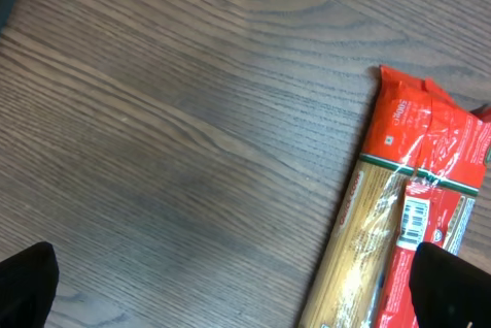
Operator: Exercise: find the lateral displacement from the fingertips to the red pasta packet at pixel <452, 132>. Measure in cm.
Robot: 14.4 to the right
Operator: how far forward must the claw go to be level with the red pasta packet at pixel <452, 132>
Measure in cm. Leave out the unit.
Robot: 12.5
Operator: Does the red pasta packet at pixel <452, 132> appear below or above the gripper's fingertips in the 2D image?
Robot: above
